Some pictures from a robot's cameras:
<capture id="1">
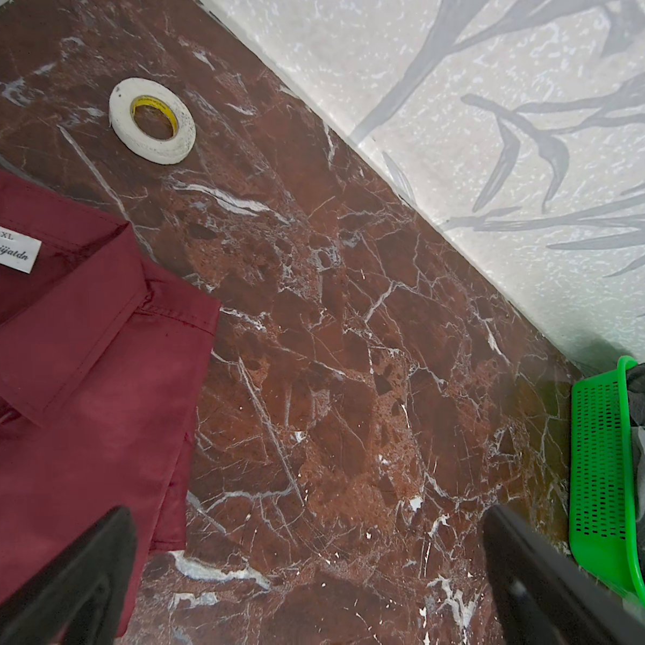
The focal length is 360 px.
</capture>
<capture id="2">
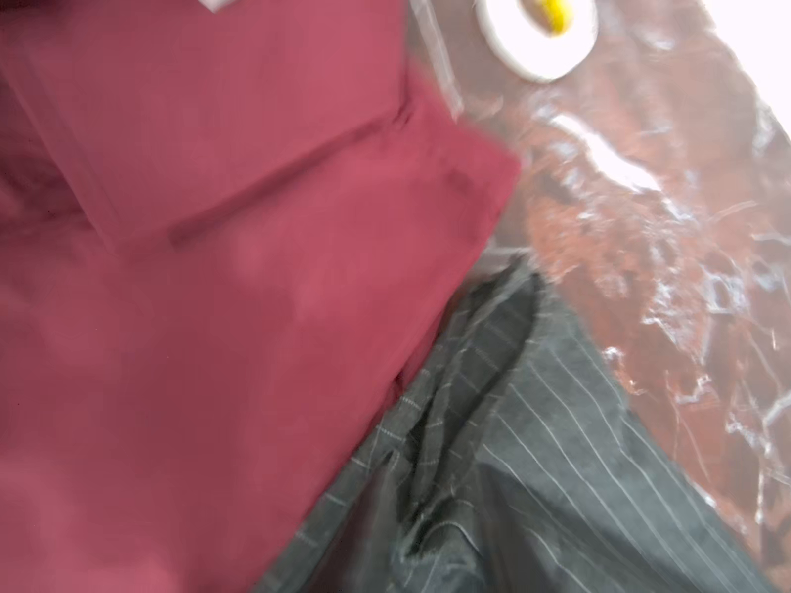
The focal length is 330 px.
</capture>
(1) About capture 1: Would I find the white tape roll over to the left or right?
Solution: left
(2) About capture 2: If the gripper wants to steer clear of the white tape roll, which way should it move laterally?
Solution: left
